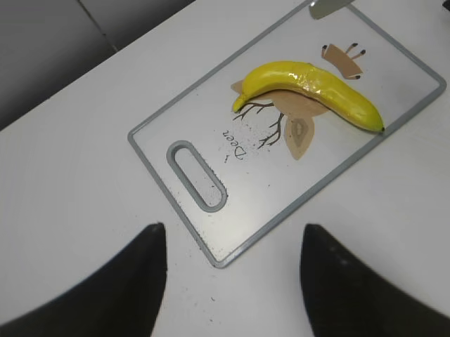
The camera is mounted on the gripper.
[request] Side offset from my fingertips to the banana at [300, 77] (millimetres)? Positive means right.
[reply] +87
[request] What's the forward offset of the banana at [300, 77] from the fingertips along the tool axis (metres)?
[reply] 0.339
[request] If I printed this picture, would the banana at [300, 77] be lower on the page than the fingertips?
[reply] no
